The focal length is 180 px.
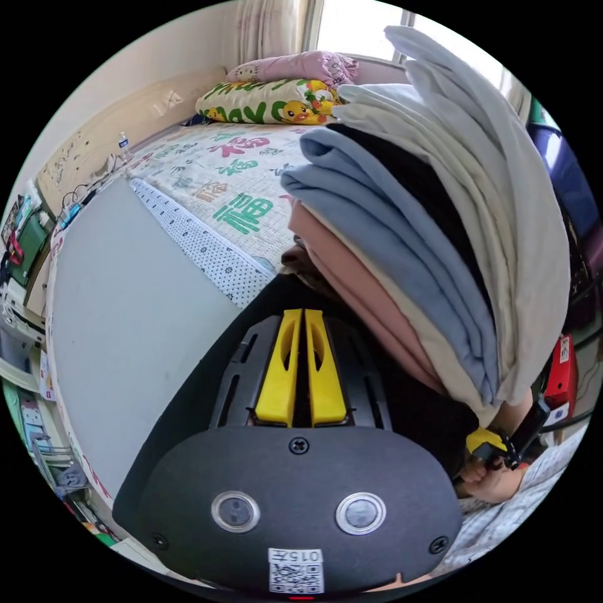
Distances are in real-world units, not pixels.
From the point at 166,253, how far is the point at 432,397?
41.9 centimetres

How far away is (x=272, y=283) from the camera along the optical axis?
0.19 metres

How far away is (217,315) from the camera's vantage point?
19.6 cm

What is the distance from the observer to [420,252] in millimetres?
127

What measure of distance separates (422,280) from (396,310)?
0.04 meters

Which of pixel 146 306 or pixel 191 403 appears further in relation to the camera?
pixel 146 306

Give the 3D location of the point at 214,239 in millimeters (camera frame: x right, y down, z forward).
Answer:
(-140, -106, 246)

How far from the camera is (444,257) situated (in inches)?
4.44

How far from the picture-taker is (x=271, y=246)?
0.819 feet

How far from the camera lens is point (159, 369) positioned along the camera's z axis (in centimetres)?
16.3

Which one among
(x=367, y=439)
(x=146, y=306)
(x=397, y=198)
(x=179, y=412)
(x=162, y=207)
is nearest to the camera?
(x=367, y=439)

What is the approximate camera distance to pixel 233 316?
0.645 feet

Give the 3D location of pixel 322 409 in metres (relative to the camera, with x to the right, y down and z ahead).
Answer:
(0.008, 0.040, 0.062)

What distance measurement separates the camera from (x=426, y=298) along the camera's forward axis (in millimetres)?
145

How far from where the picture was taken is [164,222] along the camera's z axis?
0.852 ft

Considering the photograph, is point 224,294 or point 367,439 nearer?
point 367,439

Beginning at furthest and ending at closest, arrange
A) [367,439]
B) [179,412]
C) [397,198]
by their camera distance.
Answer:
[179,412], [397,198], [367,439]

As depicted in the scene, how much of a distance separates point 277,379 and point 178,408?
0.488 feet

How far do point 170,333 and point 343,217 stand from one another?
23.5cm

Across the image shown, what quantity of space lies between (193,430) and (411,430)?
0.22 metres

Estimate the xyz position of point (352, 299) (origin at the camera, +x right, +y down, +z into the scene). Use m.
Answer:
(0.053, -0.008, 0.184)

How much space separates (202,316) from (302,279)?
132mm

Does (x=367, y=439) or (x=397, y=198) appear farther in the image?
(x=397, y=198)
